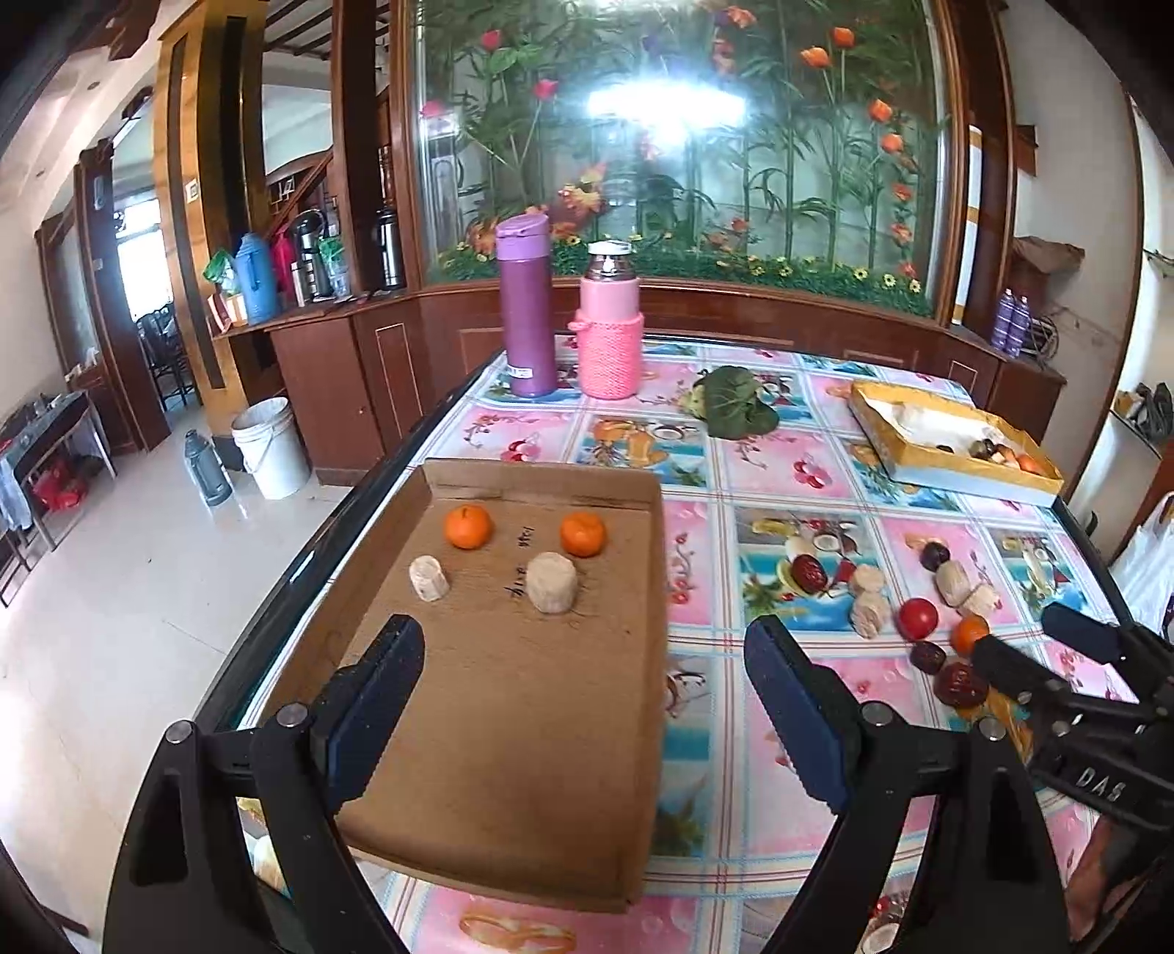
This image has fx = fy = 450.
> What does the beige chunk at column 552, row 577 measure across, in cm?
~3 cm
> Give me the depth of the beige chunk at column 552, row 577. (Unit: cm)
~27 cm
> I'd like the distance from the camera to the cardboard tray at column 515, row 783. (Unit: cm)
~20 cm
